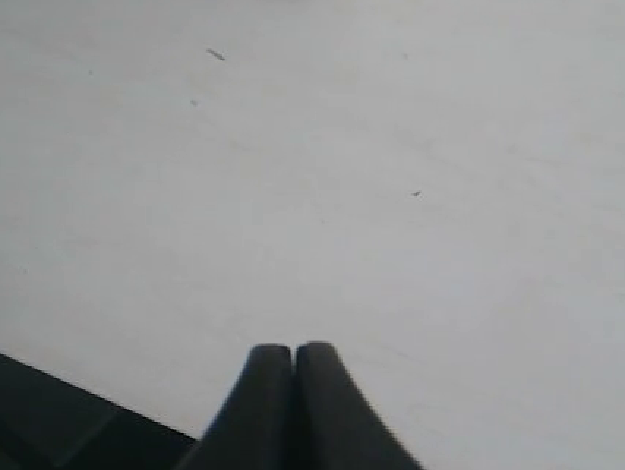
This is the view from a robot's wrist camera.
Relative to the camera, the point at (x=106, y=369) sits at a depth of 0.431 meters.
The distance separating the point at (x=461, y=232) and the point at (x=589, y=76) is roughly 0.102 meters.
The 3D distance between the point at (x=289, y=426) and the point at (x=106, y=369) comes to 0.359 meters.
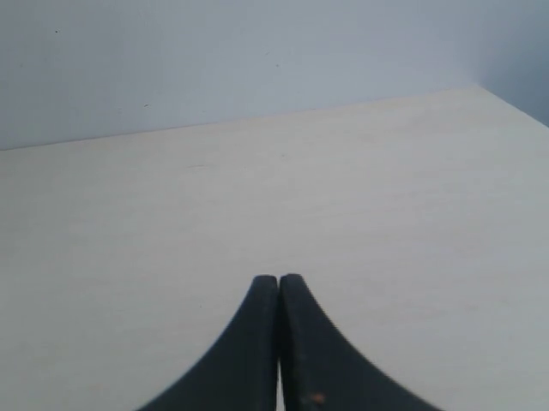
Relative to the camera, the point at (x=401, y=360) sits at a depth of 0.290 meters.
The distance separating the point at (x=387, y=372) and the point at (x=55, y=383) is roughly 0.232 meters.
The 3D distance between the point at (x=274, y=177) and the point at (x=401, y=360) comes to 0.269 meters.
